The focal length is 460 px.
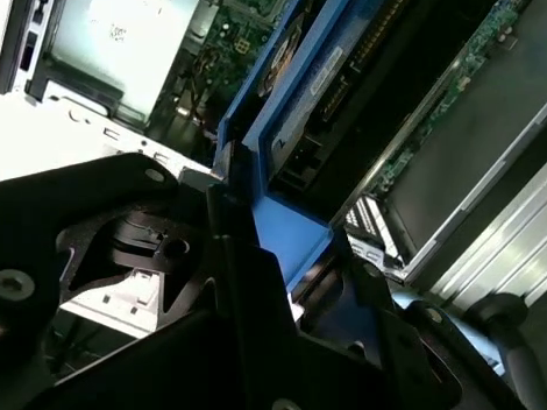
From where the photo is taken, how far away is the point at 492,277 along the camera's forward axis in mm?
596

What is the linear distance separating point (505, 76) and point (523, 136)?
0.338 ft

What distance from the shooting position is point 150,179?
10.6 centimetres

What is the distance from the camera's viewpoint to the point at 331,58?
5.32 inches

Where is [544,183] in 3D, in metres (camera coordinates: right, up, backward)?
(0.304, 0.024, -0.536)

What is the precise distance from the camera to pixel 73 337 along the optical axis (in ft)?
4.94

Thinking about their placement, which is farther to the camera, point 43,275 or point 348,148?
point 348,148

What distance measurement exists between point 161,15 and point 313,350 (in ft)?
0.87

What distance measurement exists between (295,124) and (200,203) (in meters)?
0.04

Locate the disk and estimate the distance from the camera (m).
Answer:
(340, 72), 0.128 m

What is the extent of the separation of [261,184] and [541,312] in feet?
5.92

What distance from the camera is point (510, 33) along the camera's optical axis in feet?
1.43

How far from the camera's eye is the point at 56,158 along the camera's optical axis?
0.51 m

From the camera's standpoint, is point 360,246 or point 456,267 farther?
point 456,267

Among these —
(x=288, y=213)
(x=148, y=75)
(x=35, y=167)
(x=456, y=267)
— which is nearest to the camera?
(x=288, y=213)

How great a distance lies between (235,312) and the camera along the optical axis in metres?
0.08

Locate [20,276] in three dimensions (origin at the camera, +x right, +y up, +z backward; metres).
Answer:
(-0.039, -0.011, -0.067)

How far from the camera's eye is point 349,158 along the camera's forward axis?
136 millimetres
